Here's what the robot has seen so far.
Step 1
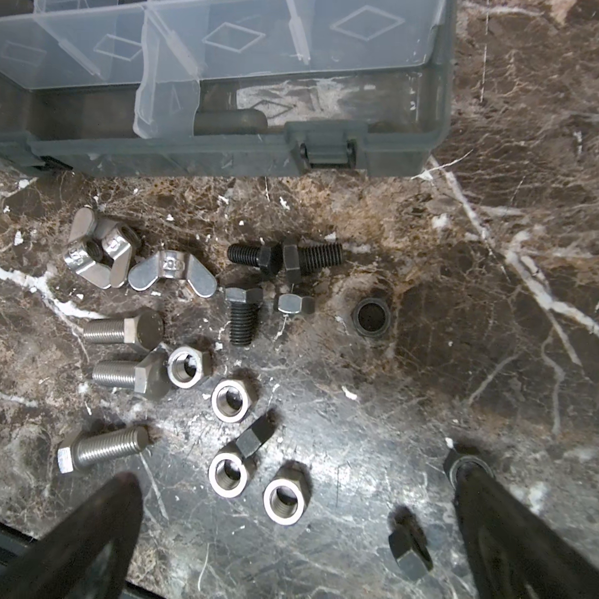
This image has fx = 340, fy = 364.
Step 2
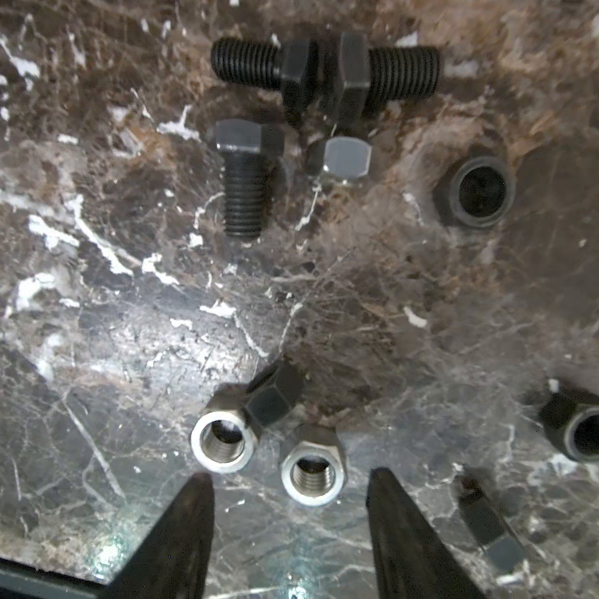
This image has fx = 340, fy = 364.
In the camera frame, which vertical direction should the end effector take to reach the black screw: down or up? up
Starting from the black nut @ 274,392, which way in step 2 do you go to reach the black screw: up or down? up
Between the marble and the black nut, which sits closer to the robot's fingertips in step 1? black nut
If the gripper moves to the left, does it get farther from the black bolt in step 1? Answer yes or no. no
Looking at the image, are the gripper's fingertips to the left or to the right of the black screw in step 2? right
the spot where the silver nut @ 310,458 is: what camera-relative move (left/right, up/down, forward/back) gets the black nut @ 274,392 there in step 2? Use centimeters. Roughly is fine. 1 right; 3 down; 2 forward
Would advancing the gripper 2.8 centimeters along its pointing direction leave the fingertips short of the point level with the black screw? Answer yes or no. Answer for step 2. yes
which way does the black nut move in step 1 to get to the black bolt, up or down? up
